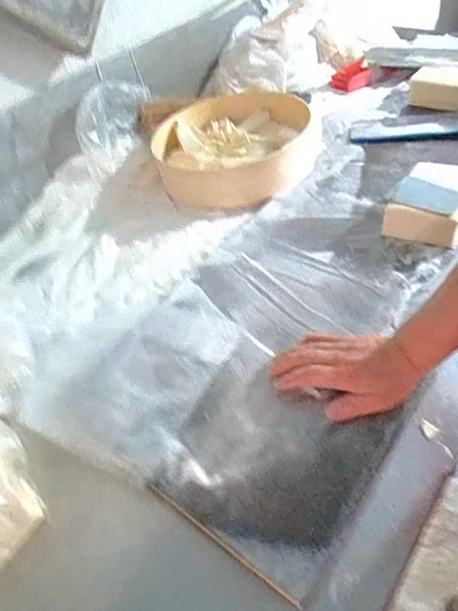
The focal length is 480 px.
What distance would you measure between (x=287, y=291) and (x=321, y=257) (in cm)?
9.1

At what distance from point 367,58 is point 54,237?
921 millimetres

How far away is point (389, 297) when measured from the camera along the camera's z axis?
2.079ft

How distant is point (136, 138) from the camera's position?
101.5cm

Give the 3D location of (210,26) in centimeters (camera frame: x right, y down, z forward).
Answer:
(-4.7, -71.4, 120.5)

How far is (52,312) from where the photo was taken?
710 millimetres

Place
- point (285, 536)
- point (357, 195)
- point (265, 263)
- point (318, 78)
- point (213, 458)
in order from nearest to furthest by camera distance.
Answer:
point (285, 536)
point (213, 458)
point (265, 263)
point (357, 195)
point (318, 78)

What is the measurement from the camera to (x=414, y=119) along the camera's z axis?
100.1 cm

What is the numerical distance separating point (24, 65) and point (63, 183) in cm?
20.8

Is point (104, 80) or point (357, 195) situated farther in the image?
point (104, 80)

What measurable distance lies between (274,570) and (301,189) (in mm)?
633

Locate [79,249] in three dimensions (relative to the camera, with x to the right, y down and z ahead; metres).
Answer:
(-0.256, -0.098, 0.843)

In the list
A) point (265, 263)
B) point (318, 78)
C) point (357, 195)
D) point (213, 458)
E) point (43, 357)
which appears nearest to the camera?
point (213, 458)

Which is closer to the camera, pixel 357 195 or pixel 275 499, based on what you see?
pixel 275 499

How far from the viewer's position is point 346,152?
3.058 ft

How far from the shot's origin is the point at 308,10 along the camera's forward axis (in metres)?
1.331

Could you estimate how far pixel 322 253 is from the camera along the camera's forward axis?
725 mm

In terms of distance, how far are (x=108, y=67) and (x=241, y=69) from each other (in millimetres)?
335

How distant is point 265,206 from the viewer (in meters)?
0.849

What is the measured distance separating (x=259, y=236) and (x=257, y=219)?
6.2 centimetres

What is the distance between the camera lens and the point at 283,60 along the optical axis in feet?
3.776

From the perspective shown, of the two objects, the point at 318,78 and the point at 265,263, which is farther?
the point at 318,78

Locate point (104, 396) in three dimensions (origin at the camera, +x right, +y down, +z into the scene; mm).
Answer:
(-148, 109, 594)
